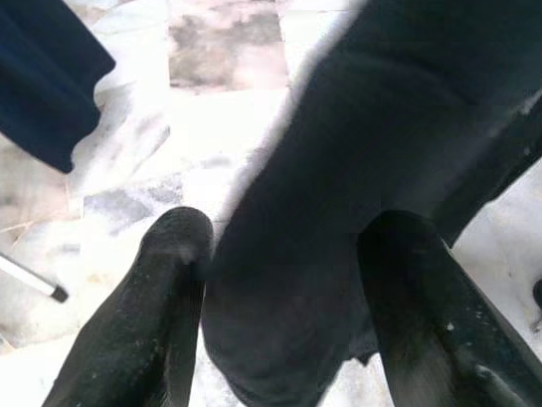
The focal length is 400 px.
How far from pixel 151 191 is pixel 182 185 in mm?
76

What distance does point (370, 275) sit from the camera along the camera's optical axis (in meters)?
0.090

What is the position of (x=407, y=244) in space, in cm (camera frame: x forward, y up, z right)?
(8.2, -0.8, 2.8)

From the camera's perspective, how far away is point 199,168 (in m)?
0.900

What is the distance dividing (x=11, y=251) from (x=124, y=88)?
493 mm

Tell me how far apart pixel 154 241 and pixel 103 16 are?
4.233 feet

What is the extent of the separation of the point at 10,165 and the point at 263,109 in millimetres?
689

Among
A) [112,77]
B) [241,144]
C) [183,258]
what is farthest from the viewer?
[112,77]

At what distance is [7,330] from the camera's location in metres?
0.847

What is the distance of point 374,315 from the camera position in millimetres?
90

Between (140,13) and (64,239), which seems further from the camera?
(140,13)

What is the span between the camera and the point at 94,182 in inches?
37.21

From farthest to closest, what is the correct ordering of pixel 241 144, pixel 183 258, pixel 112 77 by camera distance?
pixel 112 77, pixel 241 144, pixel 183 258

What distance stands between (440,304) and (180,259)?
46 mm

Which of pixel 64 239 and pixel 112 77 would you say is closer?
pixel 64 239

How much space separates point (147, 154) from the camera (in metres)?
0.943

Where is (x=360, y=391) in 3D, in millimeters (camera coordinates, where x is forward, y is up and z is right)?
(665, -316, 150)

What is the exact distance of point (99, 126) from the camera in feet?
3.297

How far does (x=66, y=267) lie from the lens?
2.871 feet

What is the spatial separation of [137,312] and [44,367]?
36.32 inches

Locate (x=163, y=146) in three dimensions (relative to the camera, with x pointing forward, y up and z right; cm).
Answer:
(94.1, 13.4, -25.4)

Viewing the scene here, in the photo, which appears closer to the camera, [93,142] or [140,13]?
[93,142]

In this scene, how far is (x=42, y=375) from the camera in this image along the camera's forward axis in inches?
31.09
